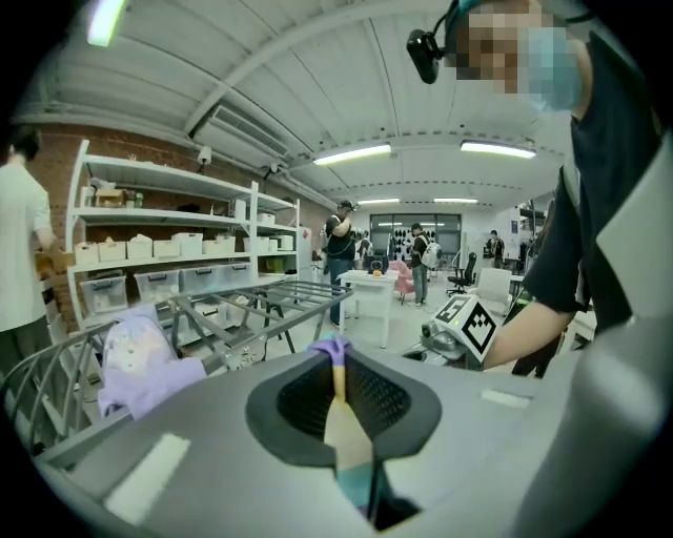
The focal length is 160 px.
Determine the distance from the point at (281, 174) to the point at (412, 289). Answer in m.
Somewhere around 3.469 m.
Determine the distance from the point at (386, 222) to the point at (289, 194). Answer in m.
Somewhere around 3.516 m.
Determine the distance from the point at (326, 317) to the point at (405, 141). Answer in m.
Somewhere around 2.996 m.
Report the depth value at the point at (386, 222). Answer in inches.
About 213.2 in from the camera.
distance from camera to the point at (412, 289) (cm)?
Somewhere near 297.6 cm.
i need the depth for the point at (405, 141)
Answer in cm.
189.7 cm.
